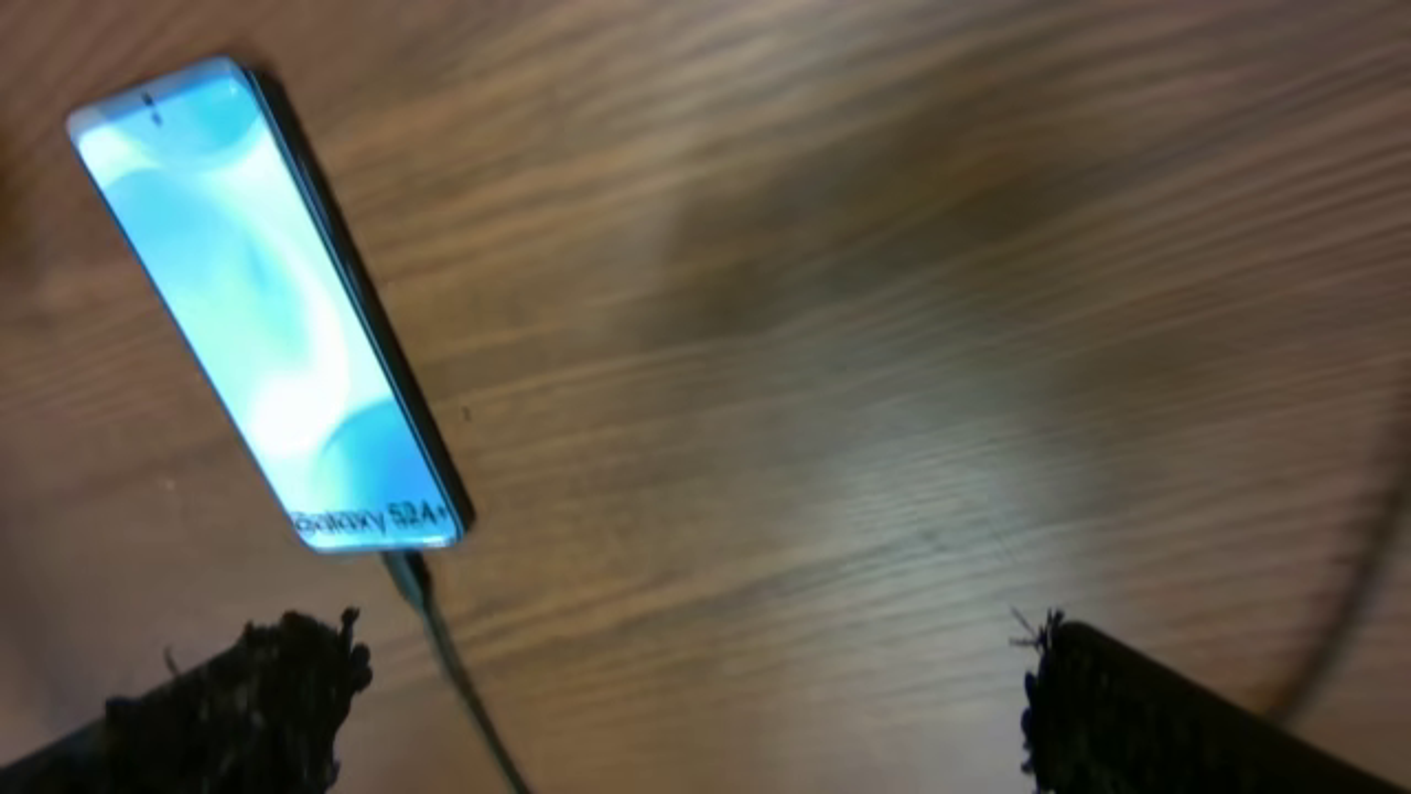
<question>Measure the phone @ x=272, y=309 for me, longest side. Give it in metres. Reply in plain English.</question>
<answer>The longest measurement of the phone @ x=272, y=309 is around 0.173 metres.</answer>
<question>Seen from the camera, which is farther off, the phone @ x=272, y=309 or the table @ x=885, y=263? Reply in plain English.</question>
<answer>Of the phone @ x=272, y=309 and the table @ x=885, y=263, the more distant from the viewpoint is the phone.</answer>
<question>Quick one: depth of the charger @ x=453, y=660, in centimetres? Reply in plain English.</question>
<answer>The camera is separated from the charger @ x=453, y=660 by 30.6 centimetres.</answer>
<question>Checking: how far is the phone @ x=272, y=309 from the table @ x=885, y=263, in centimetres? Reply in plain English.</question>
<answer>In the real scene, the phone @ x=272, y=309 and the table @ x=885, y=263 are separated by 19.6 centimetres, point to point.</answer>
